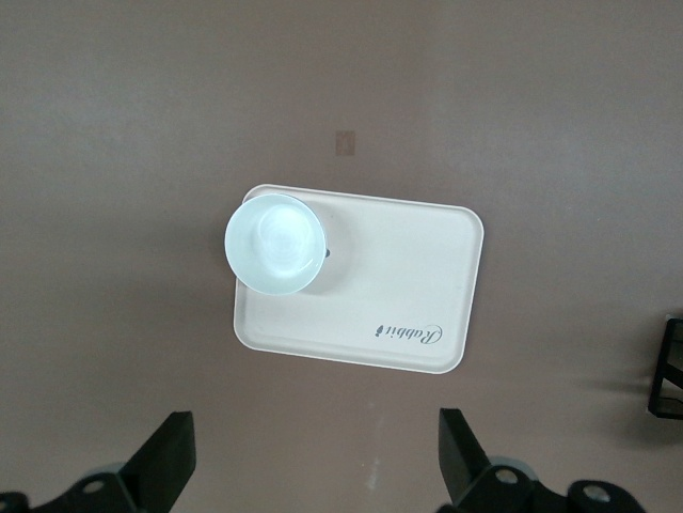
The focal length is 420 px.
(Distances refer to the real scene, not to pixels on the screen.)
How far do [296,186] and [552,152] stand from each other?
318mm

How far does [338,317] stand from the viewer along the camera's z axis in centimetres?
55.1

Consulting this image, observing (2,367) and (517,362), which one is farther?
(2,367)

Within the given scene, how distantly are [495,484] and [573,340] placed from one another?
0.51 m

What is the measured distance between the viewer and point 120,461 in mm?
609

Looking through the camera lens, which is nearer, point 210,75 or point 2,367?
point 210,75

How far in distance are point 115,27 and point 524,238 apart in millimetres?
574

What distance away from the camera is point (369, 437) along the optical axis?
0.58m

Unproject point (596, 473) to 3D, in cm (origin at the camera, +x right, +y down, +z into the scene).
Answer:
(34.7, 29.3, 56.5)

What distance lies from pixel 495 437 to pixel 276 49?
0.58 m

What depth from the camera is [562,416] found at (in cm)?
55.5

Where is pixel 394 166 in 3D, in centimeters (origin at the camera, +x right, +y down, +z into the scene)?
(6.2, -11.8, 51.5)

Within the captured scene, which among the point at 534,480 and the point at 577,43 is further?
the point at 577,43

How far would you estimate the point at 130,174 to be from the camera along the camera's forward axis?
53.8 centimetres

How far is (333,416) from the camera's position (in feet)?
1.89

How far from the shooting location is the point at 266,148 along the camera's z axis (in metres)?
0.52

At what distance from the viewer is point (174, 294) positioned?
561 millimetres

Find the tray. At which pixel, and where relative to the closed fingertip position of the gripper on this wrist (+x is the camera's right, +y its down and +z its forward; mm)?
(416, 299), offset (104, -12, 376)
